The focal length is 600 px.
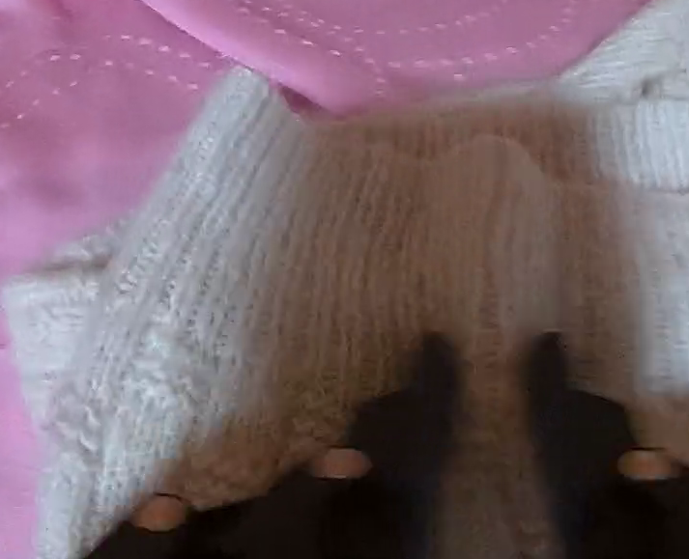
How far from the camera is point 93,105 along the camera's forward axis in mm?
202

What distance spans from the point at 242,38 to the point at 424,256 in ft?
0.425

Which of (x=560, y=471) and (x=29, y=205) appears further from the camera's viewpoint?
(x=29, y=205)

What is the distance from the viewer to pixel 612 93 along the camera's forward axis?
0.525 feet

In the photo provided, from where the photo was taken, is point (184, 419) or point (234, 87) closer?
point (184, 419)

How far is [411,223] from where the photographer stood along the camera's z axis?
135mm

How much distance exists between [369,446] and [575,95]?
130mm

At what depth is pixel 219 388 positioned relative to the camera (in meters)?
0.112

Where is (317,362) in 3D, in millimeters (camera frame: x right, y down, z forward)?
(-6, 18, 121)

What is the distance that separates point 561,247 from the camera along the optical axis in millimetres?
129

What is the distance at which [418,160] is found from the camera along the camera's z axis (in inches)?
5.72

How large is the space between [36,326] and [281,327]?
0.196 feet

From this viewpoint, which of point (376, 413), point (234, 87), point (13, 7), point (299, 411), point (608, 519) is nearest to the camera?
point (608, 519)

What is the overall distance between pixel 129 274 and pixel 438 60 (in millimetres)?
147

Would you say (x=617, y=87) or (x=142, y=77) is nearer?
(x=617, y=87)

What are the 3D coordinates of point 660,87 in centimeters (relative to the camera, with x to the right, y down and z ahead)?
(10.3, -6.3, 16.0)

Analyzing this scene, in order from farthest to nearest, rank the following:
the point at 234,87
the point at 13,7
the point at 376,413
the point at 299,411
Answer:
the point at 13,7, the point at 234,87, the point at 299,411, the point at 376,413

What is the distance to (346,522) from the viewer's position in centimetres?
7.4

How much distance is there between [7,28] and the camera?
23.5cm

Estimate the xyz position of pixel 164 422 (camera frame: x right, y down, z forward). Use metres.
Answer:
(-0.035, 0.028, 0.106)

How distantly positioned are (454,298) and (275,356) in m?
0.040

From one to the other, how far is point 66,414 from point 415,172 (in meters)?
0.100

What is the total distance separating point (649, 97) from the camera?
157 mm
